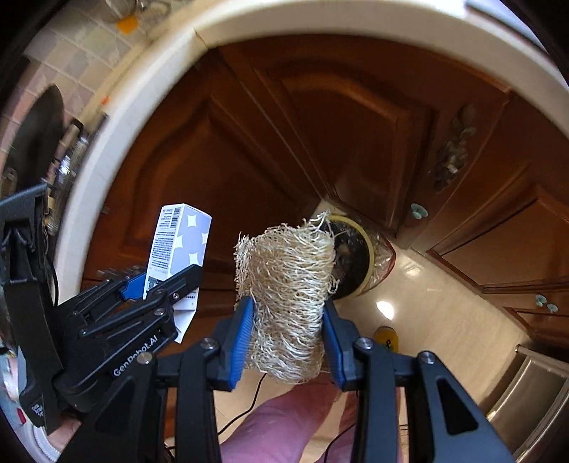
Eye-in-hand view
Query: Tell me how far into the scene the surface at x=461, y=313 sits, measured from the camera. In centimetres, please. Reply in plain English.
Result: Close to 57.3 cm.
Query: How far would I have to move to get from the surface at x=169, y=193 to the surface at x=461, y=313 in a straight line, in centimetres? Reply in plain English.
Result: I'd say 94.0 cm.
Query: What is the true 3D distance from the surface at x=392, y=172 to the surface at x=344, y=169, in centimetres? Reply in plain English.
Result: Roughly 13.6 cm in a straight line.
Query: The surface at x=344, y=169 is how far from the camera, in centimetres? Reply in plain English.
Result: Maybe 41.5 cm.
